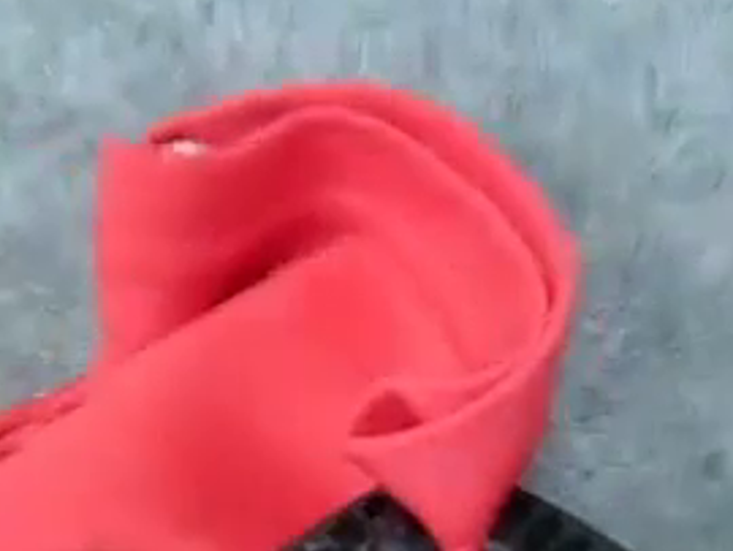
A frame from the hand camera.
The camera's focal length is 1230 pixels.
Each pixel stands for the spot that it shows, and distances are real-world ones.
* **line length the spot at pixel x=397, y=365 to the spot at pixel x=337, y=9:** 5 centimetres
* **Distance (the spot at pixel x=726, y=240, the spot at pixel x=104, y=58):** 9 centimetres
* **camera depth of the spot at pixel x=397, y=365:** 14 centimetres
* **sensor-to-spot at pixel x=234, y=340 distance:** 14 centimetres
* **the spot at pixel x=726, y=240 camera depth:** 17 centimetres
